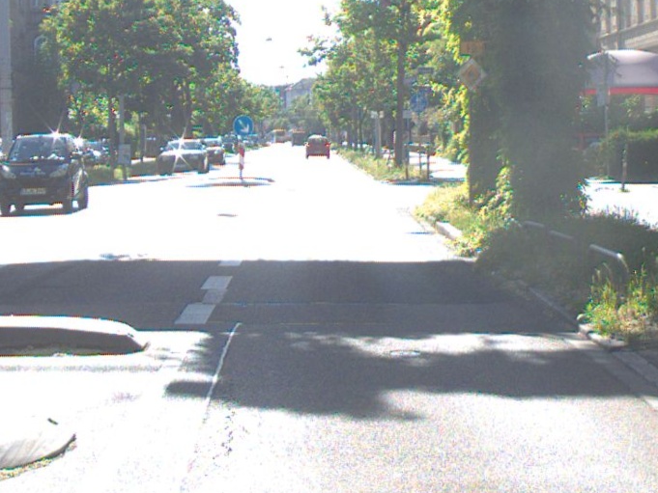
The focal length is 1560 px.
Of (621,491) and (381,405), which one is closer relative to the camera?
(621,491)

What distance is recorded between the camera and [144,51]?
67721mm

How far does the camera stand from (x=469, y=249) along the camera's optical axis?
66.8ft

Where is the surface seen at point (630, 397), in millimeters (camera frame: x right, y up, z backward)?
(1762, -835, -9147)

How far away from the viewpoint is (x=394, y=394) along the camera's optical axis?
9257mm

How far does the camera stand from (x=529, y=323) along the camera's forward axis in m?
12.9

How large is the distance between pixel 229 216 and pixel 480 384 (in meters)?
19.6

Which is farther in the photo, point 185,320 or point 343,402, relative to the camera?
point 185,320

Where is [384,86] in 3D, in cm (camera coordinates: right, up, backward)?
(232, 641, -6543)

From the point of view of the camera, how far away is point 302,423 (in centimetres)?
849

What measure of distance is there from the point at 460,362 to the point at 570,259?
4502 millimetres

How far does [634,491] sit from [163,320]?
689 cm

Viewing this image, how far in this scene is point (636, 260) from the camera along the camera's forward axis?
15095 mm

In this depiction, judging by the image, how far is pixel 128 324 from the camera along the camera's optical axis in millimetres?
11900

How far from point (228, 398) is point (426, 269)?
364 inches

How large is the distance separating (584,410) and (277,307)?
5.73m

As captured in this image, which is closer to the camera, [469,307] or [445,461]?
[445,461]

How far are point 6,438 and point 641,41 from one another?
185 feet

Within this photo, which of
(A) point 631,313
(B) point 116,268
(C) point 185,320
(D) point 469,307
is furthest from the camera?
(B) point 116,268

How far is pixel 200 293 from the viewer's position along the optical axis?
1530cm

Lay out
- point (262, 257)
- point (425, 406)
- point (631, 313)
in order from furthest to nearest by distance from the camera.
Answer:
point (262, 257) → point (631, 313) → point (425, 406)

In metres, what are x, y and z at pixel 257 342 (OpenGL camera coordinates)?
(-0.54, -0.68, -11.89)

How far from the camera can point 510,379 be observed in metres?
9.95
